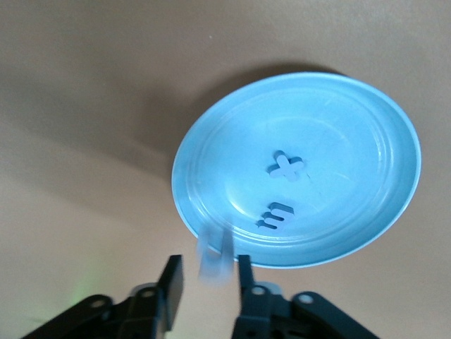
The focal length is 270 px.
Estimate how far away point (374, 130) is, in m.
0.21
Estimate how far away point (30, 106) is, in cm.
21.5
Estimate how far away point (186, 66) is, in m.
0.19
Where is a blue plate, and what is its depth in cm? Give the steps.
Location: (303, 162)
Edges: (173, 194), (419, 145)
Size in the image = √((419 − 173)² + (194 − 145)²) = 251 px
Physical size ≈ 19.2 cm
Depth = focal length × physical size ÷ size in the image = 270 × 19.2 ÷ 251 = 20.7 cm
